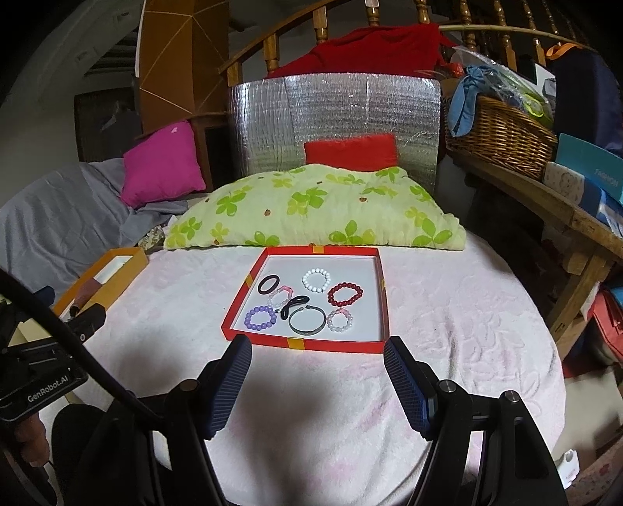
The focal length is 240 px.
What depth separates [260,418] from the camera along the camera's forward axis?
269 mm

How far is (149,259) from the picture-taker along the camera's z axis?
63.8 cm

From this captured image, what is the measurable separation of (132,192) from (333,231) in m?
0.814

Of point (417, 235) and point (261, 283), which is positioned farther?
point (417, 235)

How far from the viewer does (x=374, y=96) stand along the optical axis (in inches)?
31.87

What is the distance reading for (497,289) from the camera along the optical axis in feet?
1.448

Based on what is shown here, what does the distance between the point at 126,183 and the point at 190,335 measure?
0.827m

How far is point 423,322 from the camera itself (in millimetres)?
388

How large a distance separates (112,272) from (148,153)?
550 millimetres

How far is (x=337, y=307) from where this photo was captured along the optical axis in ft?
1.375

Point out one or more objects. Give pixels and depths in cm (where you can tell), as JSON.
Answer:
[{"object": "white bead bracelet", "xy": [316, 279]}, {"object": "wicker basket", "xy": [502, 132]}, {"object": "black hair tie", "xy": [268, 284]}, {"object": "grey bangle", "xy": [307, 321]}, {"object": "orange box", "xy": [128, 269], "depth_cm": 53.2}, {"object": "red tray", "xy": [383, 308], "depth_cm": 40.2}]

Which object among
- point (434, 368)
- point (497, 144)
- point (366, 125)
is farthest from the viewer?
point (366, 125)

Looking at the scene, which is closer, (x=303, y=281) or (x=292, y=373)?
(x=292, y=373)

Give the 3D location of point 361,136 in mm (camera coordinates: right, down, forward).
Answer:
(208, -623, 942)

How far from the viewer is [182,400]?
0.217ft

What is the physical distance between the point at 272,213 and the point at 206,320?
1.081 feet

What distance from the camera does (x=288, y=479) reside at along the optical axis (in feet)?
0.677

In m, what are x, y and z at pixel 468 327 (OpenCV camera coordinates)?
(0.277, 0.097, 0.364)
